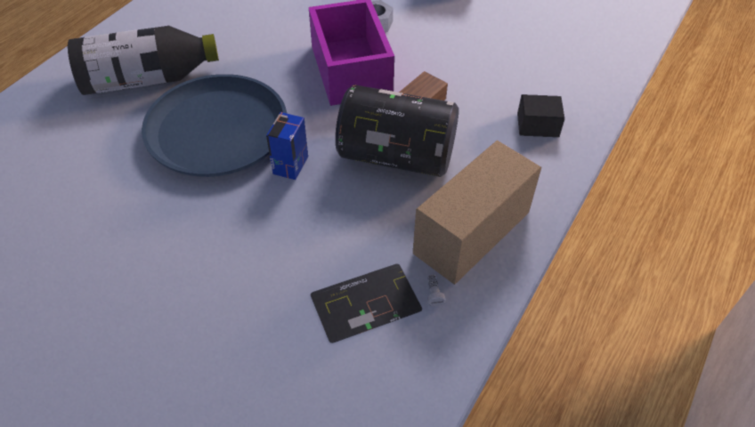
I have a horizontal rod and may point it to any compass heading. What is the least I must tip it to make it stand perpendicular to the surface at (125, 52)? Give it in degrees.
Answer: 51
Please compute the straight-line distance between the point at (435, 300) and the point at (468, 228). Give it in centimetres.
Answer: 7.0
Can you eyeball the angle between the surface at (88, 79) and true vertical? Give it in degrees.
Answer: 8
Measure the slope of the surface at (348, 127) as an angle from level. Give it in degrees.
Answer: 54
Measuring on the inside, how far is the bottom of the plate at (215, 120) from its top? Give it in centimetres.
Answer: 1.2
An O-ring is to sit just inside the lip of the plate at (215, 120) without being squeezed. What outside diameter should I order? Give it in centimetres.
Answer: 14.3
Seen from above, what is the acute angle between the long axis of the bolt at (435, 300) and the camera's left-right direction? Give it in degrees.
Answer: 83
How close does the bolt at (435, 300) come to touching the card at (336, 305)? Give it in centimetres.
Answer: 0.7
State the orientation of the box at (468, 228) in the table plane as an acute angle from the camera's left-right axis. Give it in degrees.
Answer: 47
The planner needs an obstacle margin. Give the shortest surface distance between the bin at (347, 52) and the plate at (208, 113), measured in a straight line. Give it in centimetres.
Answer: 5.0
